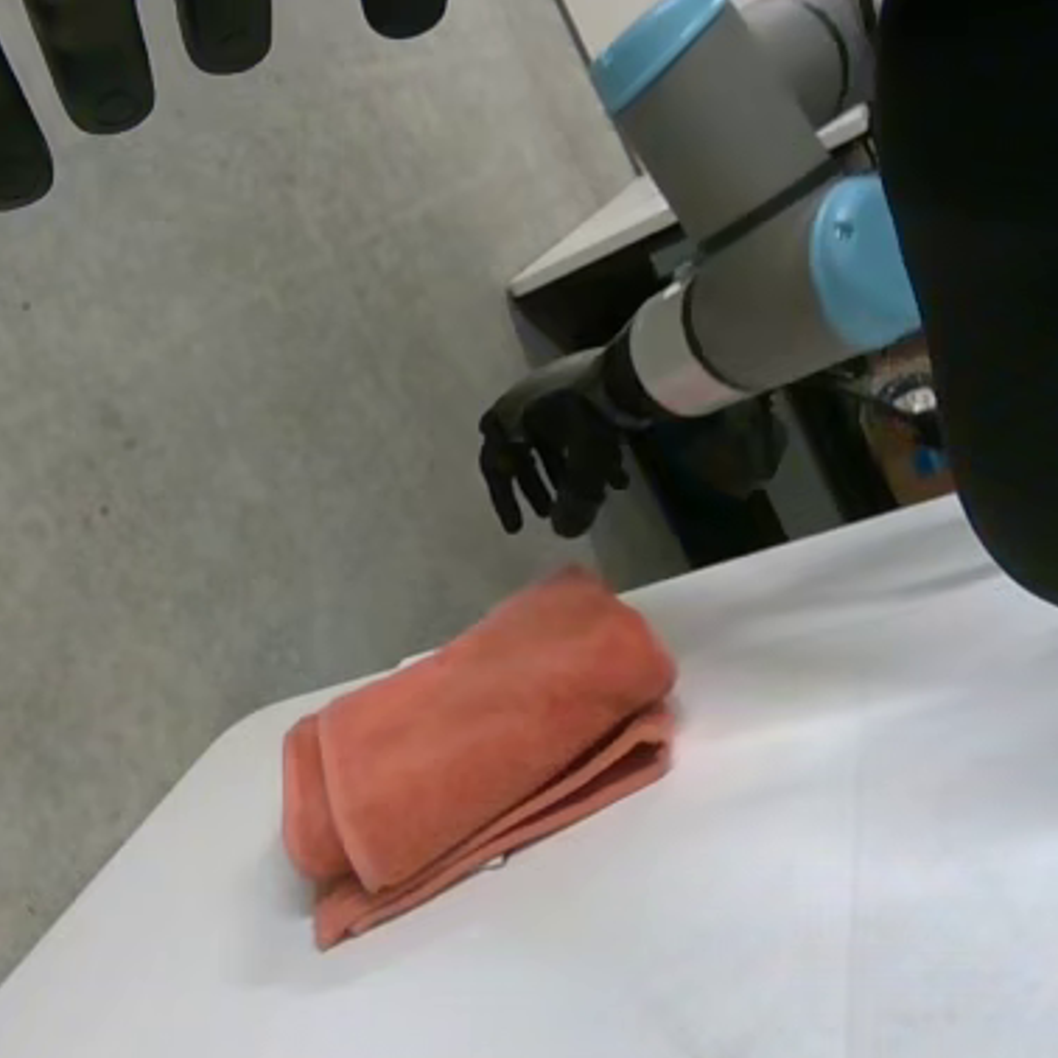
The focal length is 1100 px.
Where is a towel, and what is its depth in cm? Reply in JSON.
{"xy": [480, 757], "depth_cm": 57.6}
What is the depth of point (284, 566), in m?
1.067
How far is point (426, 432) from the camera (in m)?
1.391
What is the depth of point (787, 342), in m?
0.446
